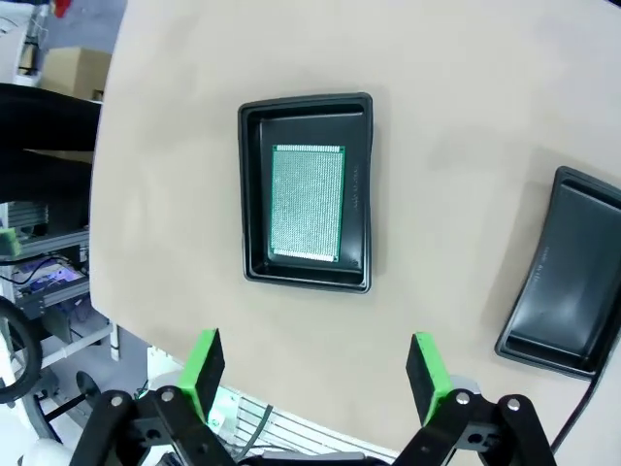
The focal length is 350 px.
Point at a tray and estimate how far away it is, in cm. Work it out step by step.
Position in the image: (324, 128)
Endpoints: (305, 96), (305, 285)
Size in the image = 285 − 96 = 189 px
Physical size ≈ 18.9 cm
Depth = focal length × physical size / size in the image = 350 × 18.9 / 189 = 35.0 cm
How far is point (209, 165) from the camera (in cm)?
39.5
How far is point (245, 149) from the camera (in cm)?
34.7
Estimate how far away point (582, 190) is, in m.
0.262
